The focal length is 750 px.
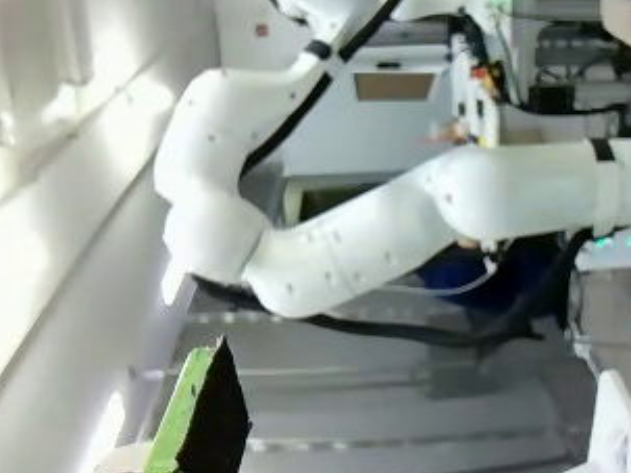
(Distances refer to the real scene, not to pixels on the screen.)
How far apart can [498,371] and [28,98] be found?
9.240 ft

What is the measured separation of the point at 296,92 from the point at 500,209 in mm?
328

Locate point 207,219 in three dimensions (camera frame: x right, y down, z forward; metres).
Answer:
(-0.132, -0.019, 0.924)

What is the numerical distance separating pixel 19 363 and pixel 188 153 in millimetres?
2056

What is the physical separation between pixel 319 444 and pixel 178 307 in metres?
1.121

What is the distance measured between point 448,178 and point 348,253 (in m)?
0.145

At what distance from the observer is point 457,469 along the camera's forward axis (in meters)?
3.796

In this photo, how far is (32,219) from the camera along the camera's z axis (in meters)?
2.810

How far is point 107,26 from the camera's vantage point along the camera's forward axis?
137.18 inches

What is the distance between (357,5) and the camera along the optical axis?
98.9 centimetres

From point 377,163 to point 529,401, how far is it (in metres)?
1.977

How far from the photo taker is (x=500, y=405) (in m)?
4.015

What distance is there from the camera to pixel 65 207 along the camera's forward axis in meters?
3.096

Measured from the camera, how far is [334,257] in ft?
2.928

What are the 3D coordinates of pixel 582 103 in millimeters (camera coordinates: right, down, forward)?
(875, -432, 2388)

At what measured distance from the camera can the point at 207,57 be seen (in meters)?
5.095

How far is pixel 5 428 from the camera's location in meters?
2.563

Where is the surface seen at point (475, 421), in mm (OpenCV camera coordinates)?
(832, 1005, 3965)
